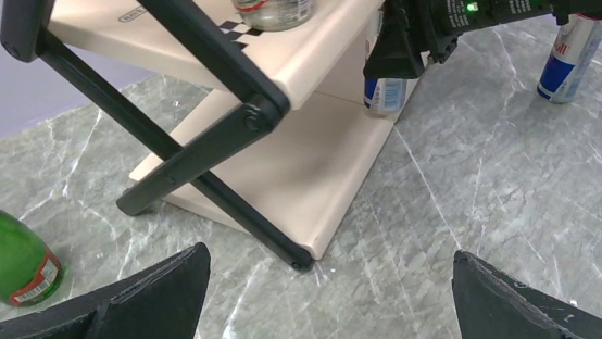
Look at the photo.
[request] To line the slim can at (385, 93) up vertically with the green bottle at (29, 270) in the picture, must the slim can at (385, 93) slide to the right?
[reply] No.
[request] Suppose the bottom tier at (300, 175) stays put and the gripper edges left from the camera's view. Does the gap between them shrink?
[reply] Yes.
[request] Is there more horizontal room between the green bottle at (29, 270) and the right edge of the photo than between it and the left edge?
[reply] Yes.
